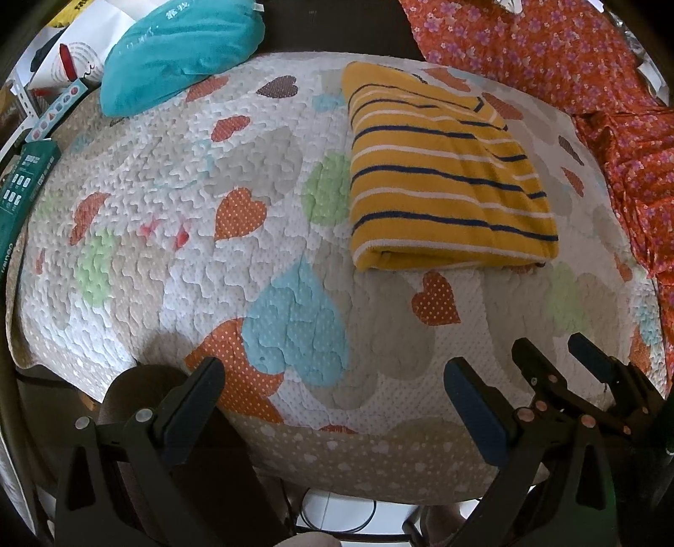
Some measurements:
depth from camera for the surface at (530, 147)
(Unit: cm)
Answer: 29.4
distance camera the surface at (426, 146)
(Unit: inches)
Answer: 7.4
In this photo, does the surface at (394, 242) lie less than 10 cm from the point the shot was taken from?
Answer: No
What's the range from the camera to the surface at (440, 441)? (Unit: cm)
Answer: 17.0
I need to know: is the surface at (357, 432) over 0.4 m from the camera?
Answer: No
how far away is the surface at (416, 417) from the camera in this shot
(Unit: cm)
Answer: 17.7
